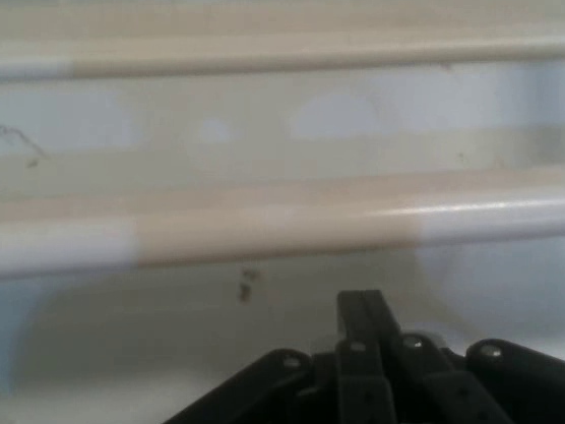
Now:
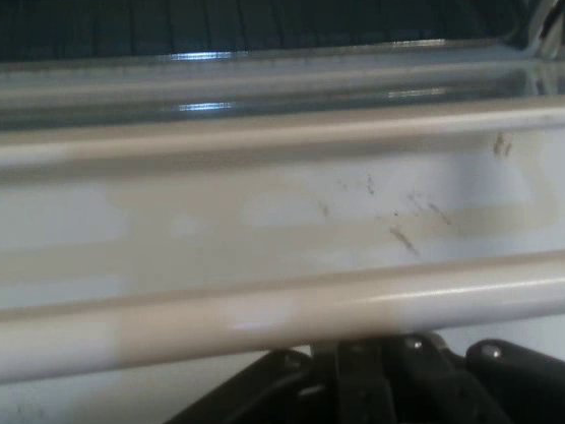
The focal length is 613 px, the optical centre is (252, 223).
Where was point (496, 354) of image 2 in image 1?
on the gripper
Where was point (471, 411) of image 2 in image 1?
on the gripper
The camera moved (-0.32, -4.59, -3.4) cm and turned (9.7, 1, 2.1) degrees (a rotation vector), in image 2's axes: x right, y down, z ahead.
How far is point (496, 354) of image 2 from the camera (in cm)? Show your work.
Match in image 1: it moves with the camera, so can't triangulate
Estimated depth ≈ 13.5 cm
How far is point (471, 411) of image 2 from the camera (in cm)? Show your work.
Match in image 1: it moves with the camera, so can't triangulate
Estimated depth ≈ 10.5 cm
